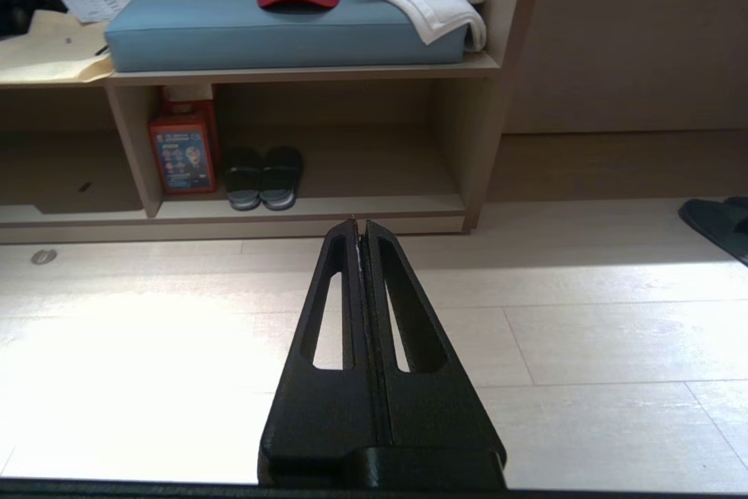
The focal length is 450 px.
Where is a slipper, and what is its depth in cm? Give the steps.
Pixel: (282, 163)
Edge pixels: (262, 175), (298, 181)
Size in the image = √((298 - 262)² + (181 - 175)²) = 36 px
True size ≈ 10.0 cm
Depth = focal length × true size / size in the image = 450 × 10.0 / 36 = 125.0 cm
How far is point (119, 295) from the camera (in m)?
1.026
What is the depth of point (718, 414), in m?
0.796
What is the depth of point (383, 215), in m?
1.125
